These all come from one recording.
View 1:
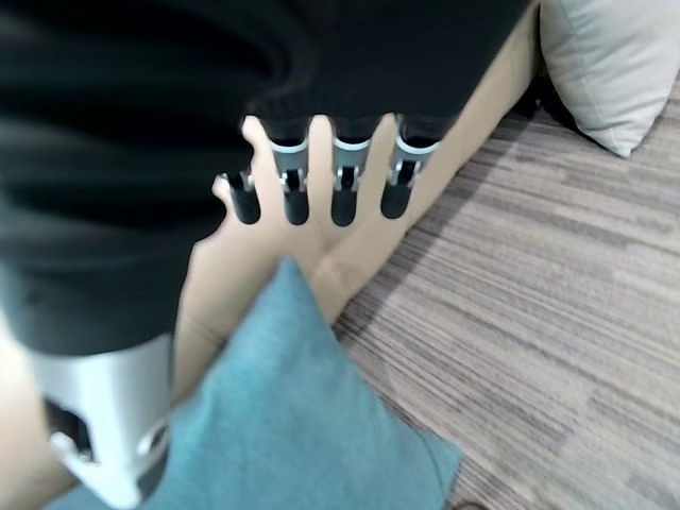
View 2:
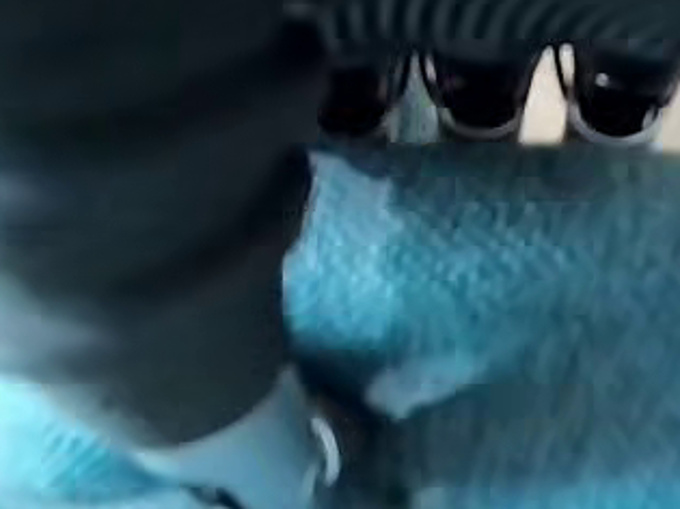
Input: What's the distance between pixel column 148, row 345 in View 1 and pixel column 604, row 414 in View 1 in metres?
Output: The distance is about 0.585m.
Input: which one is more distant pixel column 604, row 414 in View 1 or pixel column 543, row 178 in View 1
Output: Pixel column 543, row 178 in View 1.
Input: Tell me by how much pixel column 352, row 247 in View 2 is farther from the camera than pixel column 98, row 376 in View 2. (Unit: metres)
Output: 0.029m more distance.
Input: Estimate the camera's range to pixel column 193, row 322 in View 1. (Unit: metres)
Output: Approximately 0.390m.
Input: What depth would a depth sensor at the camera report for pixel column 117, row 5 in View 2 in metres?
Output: Roughly 0.054m.
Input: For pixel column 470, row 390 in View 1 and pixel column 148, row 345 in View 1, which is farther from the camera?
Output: pixel column 470, row 390 in View 1
